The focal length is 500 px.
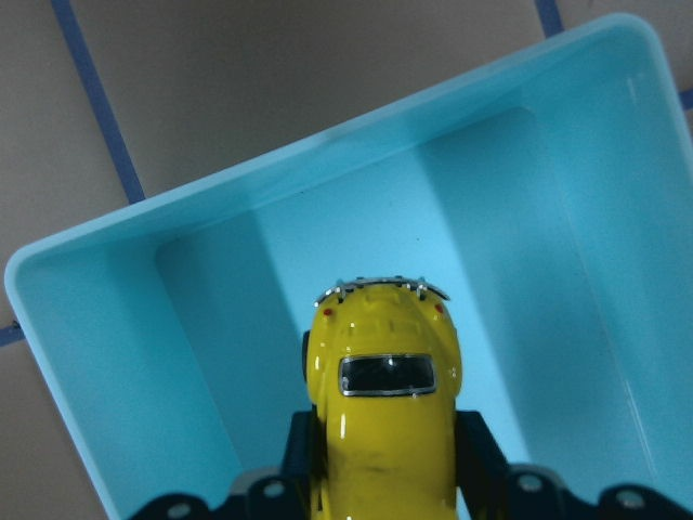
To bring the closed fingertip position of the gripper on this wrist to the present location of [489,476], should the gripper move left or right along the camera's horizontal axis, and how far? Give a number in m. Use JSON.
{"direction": "right", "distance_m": 0.022}

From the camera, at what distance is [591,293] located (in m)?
0.272

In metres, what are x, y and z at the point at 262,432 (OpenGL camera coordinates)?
(-0.052, -0.102, -0.288)

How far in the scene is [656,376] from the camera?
0.798 feet

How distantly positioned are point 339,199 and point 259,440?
0.146 m

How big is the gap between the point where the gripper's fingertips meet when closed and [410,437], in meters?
0.033

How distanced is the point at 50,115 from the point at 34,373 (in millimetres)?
148

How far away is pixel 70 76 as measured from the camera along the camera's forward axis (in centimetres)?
27.2

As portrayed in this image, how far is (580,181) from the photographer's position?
9.75 inches

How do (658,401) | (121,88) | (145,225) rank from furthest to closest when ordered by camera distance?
(121,88) > (658,401) > (145,225)

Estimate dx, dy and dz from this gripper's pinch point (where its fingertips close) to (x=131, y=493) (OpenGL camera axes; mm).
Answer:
(-101, -37, -44)

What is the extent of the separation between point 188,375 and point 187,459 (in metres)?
0.045

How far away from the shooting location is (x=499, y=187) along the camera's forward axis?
0.268 m

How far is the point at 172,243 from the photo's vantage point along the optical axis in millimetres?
278

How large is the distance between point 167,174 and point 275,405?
143mm

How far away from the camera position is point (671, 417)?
243mm

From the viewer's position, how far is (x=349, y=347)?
0.138 metres

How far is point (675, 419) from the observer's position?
0.241m

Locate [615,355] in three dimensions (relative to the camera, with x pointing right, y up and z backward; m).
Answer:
(0.145, -0.055, -0.275)

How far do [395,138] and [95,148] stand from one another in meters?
0.169

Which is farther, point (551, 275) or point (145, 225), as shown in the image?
point (551, 275)

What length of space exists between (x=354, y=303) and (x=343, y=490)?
5.0cm

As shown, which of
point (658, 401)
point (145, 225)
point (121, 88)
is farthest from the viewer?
point (121, 88)

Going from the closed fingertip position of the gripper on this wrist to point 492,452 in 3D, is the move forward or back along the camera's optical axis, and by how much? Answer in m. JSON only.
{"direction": "back", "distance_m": 0.030}

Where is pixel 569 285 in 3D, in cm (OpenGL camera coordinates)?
(11.8, -1.6, -27.2)

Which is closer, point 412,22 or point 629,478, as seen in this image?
point 412,22

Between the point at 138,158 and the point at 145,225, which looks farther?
the point at 138,158
